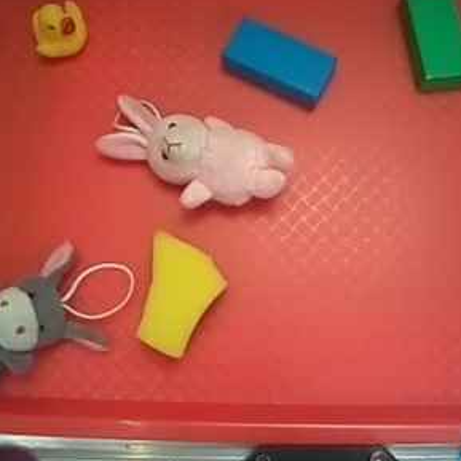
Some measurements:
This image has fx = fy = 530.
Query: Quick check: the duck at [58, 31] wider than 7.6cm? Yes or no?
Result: No
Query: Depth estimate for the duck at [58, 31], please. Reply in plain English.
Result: In this image, the depth of the duck at [58, 31] is roughly 29.2cm.
